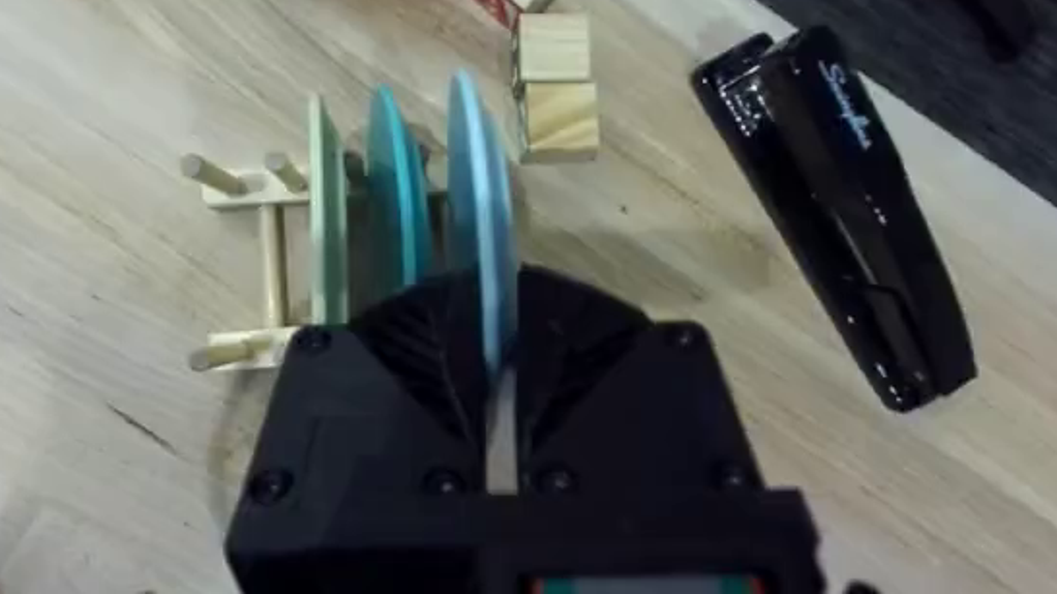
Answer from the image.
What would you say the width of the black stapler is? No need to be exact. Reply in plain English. Best guess: 6 centimeters.
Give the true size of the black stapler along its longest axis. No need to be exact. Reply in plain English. Roughly 17 centimeters.
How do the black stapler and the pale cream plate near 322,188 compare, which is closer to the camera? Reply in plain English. The nearer one is the pale cream plate.
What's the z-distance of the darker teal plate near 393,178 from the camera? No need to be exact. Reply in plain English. The camera is 22 centimeters from the darker teal plate near 393,178.
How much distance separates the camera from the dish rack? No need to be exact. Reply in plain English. 30 centimeters or so.
